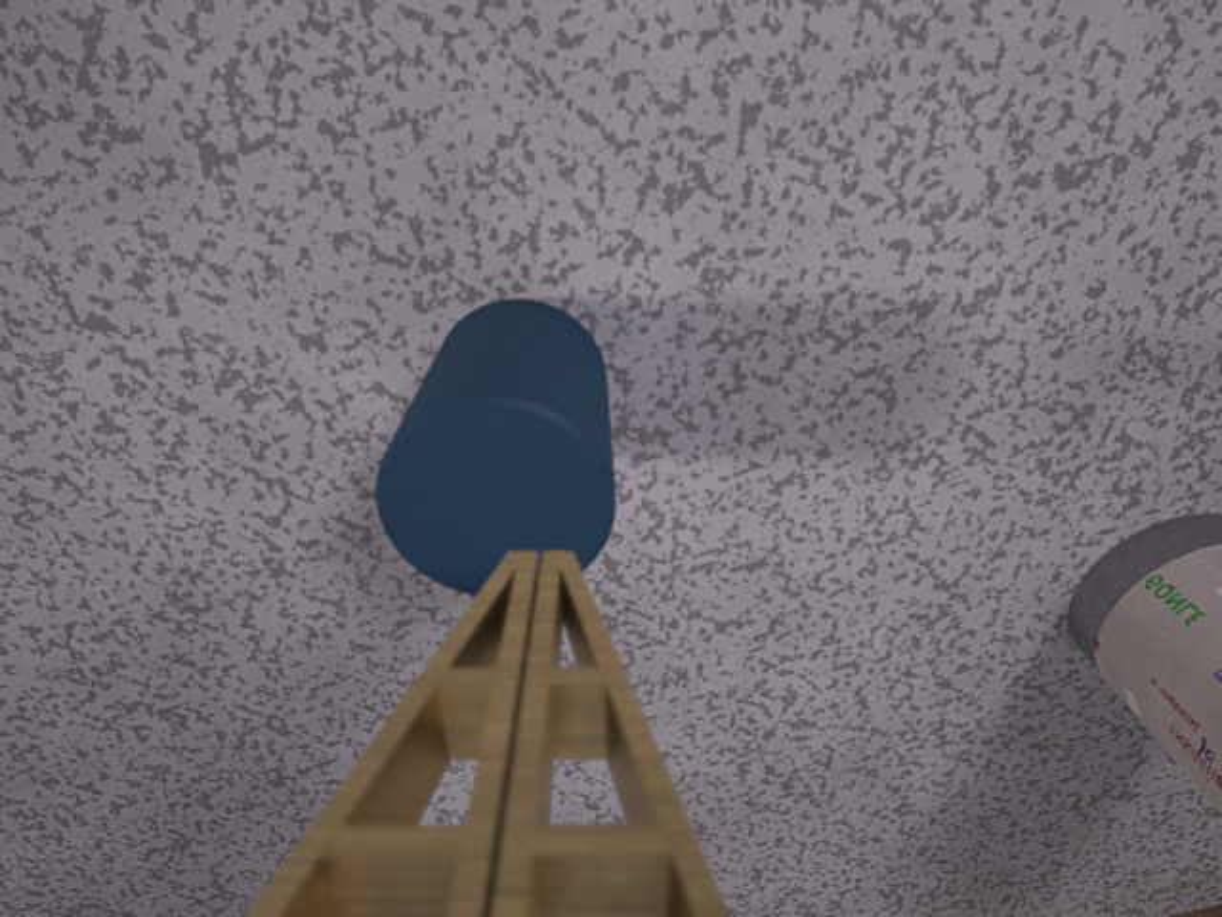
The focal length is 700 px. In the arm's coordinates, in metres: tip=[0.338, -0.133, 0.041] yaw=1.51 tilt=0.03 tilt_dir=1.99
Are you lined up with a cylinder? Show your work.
Cylinder: at (503, 447)
Going straight down, the gripper lands at: (550, 476)
Gap right in the picture ≈ -0.008 m
Gap up in the picture ≈ 0.006 m
Picture right, in the arm's axes = (cos(yaw), sin(yaw)) = (cos(1.51), sin(1.51)) = (0.061, 0.998)
Picture up, in the arm's axes = (-sin(yaw), cos(yaw)) = (-0.998, 0.061)
Move = gap right × picture right + gap up × picture up = -0.008 × (0.061, 0.998) + 0.006 × (-0.998, 0.061) = (-0.006, -0.008) m
New position = tip + move = (0.338, -0.133) + (-0.006, -0.008) = (0.332, -0.141) m
Distance to move = √((-0.006)² + (-0.008)²) = 0.010 m
Lined up (within 0.02 m)? 0.010 < 0.02, so yes
